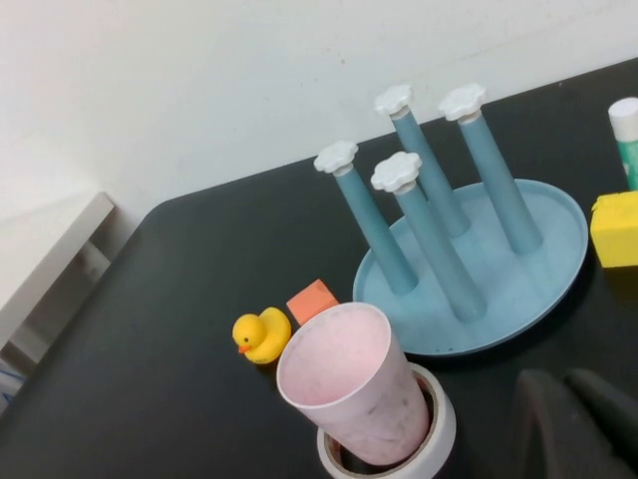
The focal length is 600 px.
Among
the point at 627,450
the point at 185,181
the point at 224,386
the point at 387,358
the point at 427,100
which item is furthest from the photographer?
the point at 185,181

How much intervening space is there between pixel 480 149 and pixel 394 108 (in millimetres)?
67

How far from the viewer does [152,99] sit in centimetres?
81.1

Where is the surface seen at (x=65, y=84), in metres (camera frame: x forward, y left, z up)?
(0.842, 0.341, 0.226)

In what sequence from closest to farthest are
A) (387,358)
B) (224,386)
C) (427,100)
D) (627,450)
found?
(627,450) < (387,358) < (224,386) < (427,100)

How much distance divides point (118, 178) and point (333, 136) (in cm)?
38.4

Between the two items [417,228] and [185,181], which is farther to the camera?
[185,181]

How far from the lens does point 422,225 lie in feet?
1.239

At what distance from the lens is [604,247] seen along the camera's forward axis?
1.309ft

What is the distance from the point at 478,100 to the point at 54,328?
2.862 feet

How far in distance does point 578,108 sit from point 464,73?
137mm

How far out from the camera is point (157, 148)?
876 mm

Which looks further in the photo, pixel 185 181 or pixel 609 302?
pixel 185 181

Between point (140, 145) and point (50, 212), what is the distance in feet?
0.901

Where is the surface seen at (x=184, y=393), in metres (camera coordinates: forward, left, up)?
(0.538, 0.112, -0.131)

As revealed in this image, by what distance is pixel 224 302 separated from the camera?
2.014 ft

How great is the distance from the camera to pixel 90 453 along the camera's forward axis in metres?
0.544

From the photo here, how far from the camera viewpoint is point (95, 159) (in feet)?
3.070

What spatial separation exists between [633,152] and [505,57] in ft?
0.864

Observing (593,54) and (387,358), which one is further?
(593,54)

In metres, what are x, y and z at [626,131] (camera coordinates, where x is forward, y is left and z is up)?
(0.394, -0.204, 0.075)

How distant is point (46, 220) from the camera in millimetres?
1027

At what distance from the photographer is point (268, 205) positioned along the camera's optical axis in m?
0.722
